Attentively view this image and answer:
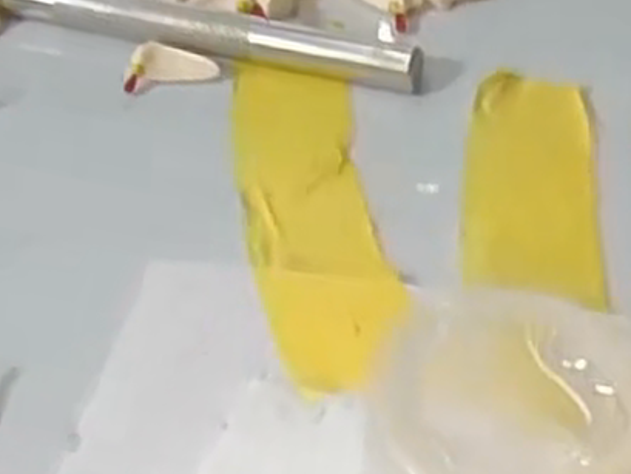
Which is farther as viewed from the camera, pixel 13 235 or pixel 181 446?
pixel 13 235

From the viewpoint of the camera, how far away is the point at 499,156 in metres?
0.198

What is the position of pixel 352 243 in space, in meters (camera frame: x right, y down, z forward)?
(0.006, 0.001, 0.187)

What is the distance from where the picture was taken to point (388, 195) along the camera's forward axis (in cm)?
19.4

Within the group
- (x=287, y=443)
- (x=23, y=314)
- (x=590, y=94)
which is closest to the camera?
(x=287, y=443)

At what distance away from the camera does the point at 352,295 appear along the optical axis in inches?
6.96

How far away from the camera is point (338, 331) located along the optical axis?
0.172 m

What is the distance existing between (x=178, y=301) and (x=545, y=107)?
70 millimetres

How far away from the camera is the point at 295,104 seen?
0.213m

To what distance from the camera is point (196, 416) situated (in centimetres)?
16.4

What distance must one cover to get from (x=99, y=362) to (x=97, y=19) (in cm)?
7.8

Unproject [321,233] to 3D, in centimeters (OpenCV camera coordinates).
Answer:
(0.1, 0.0, 18.9)

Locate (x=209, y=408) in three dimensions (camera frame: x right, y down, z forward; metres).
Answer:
(-0.014, 0.023, 0.164)

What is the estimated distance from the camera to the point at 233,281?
182 mm

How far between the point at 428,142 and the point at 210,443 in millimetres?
69

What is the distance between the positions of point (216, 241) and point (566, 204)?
54 millimetres

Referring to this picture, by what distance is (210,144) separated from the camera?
0.206m

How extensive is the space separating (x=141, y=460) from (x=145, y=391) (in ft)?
0.040

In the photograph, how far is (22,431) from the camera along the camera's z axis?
167mm

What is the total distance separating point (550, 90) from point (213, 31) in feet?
0.195

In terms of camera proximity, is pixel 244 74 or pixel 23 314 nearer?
pixel 23 314

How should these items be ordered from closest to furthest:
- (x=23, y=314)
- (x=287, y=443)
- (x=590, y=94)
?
1. (x=287, y=443)
2. (x=23, y=314)
3. (x=590, y=94)

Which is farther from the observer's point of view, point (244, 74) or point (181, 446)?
point (244, 74)
